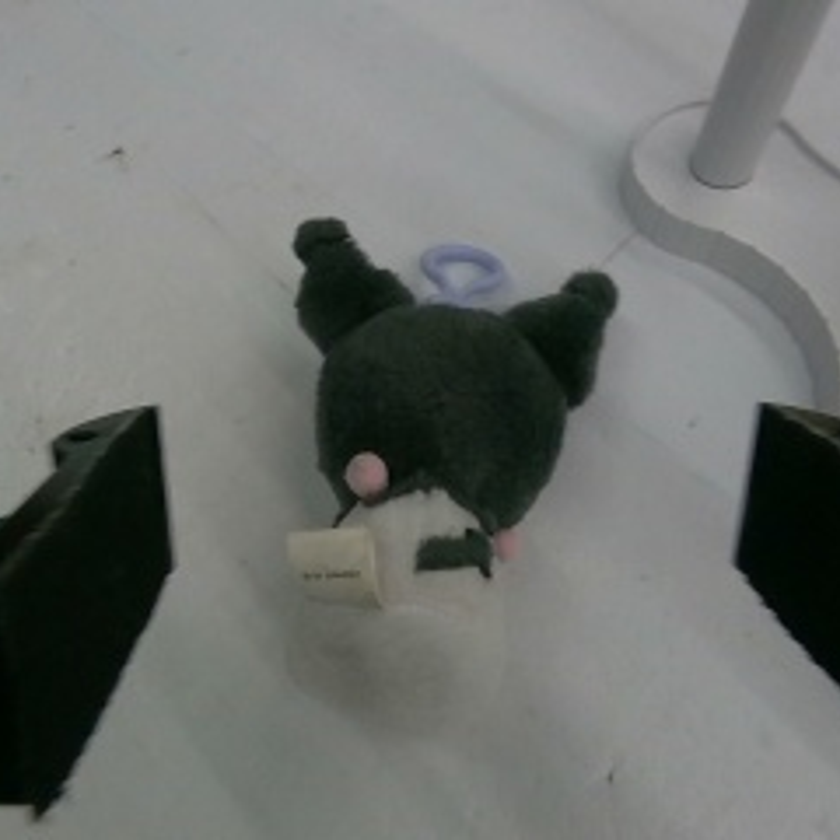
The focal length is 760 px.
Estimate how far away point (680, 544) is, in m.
0.205
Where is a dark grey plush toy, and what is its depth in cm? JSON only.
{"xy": [453, 383], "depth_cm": 17.4}
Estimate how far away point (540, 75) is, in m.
0.284
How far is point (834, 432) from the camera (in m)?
0.089
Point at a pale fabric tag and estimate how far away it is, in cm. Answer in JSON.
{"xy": [330, 554], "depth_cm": 14.9}
